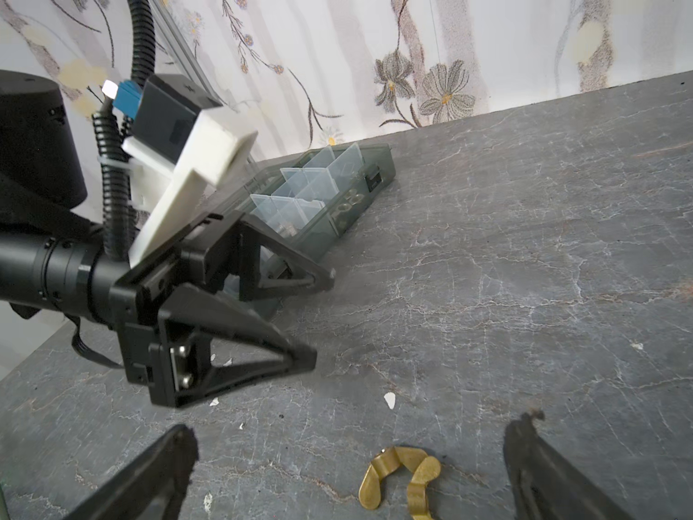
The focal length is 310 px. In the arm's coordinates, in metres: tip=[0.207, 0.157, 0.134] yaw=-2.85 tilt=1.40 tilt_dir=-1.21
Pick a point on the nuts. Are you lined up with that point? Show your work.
Nuts: at (418, 500)
Going straight down, the gripper lands: below the image
Error right in the image ≈ -0.004 m
Error up in the image ≈ 0.021 m
Image right, in the arm's axes = (cos(yaw), sin(yaw)) = (cos(-2.85), sin(-2.85)) = (-0.958, -0.287)
Image up, in the arm's axes = (-sin(yaw), cos(yaw)) = (0.287, -0.958)
Move = error right × image right + error up × image up = -0.004 × (-0.958, -0.287) + 0.021 × (0.287, -0.958) = (0.010, -0.019) m
Target = tip + move = (0.207, 0.157) + (0.010, -0.019) = (0.217, 0.138) m
Length of the move = √(0.010² + (-0.019)²) = 0.021 m
Lined up (within 0.02 m)? 0.021 ≥ 0.02, so no
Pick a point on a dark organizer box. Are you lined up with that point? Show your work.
Dark organizer box: at (324, 191)
Going straight down, the gripper lands: below the image
Error right in the image ≈ -0.062 m
Error up in the image ≈ 0.374 m
Image right, in the arm's axes = (cos(yaw), sin(yaw)) = (cos(-2.85), sin(-2.85)) = (-0.958, -0.287)
Image up, in the arm's axes = (-sin(yaw), cos(yaw)) = (0.287, -0.958)
Move = error right × image right + error up × image up = -0.062 × (-0.958, -0.287) + 0.374 × (0.287, -0.958) = (0.167, -0.340) m
Target = tip + move = (0.207, 0.157) + (0.167, -0.340) = (0.374, -0.183) m
Length of the move = √(0.167² + (-0.340)²) = 0.379 m
Lined up (within 0.02 m)? 0.379 ≥ 0.02, so no
